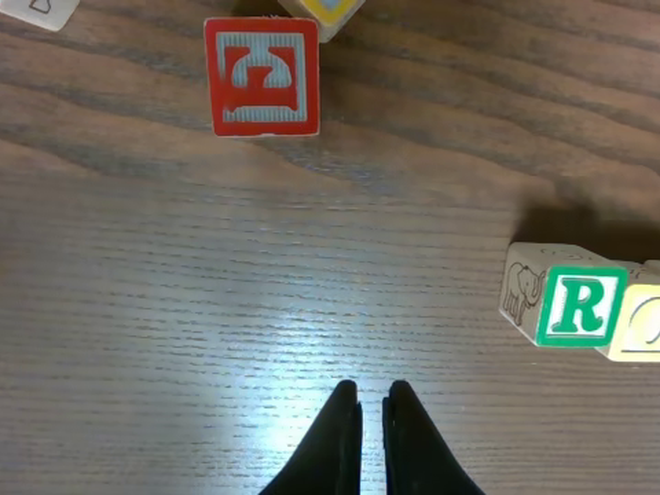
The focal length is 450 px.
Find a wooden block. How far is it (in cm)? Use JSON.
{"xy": [563, 289], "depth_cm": 14.9}
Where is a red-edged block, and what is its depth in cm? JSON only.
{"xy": [263, 48], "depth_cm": 11.6}
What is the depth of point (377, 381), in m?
0.182
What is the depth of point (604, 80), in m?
0.163
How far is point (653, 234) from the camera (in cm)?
18.4
